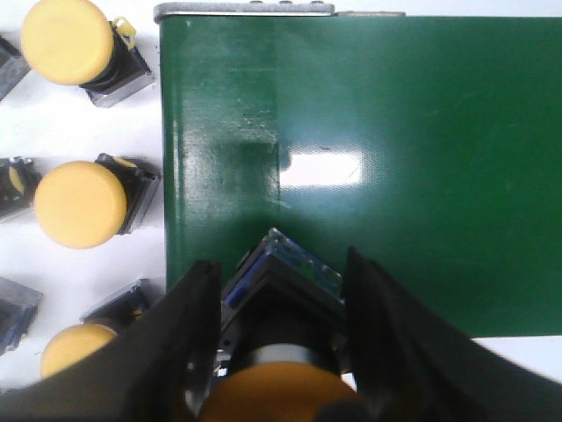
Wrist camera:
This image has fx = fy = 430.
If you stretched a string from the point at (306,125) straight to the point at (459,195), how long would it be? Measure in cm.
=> Roughly 7.9 cm.
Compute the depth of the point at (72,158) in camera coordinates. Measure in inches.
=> Depth: 10.2 in.
